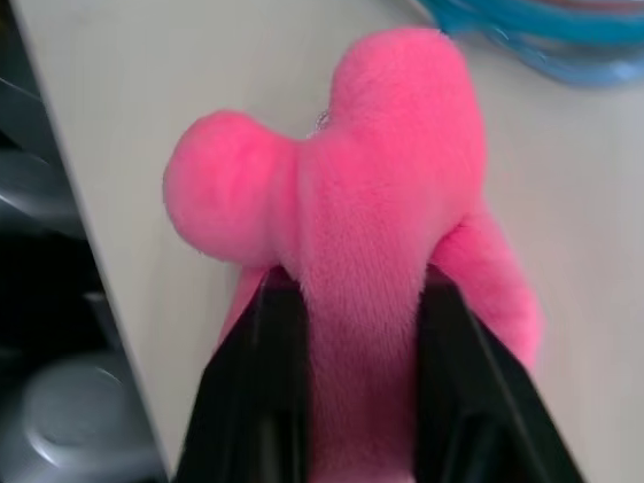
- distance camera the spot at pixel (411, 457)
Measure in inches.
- 2.9 in
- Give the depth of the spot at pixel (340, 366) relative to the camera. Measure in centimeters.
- 7.3 cm
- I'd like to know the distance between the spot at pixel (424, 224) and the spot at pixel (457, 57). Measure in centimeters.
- 4.1 cm
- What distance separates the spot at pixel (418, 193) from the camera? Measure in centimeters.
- 7.8 cm
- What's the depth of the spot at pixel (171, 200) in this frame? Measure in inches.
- 3.5 in
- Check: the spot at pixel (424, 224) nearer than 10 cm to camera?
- Yes
